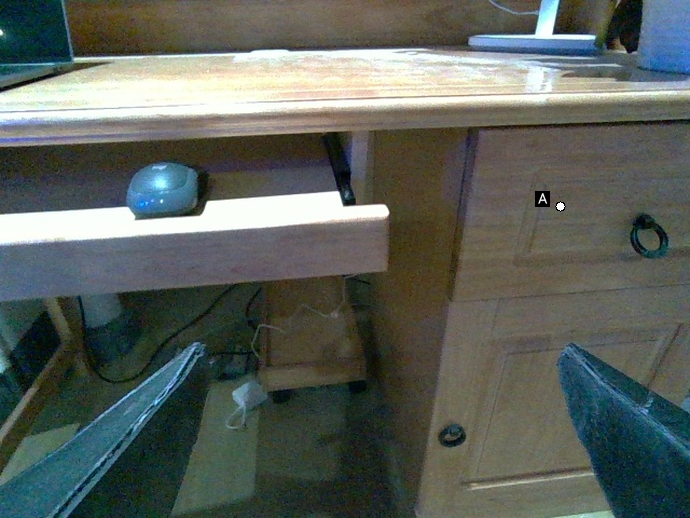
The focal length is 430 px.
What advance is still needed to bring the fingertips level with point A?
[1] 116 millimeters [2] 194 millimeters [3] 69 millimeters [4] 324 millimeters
4
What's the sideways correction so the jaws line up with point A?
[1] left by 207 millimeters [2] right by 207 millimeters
2
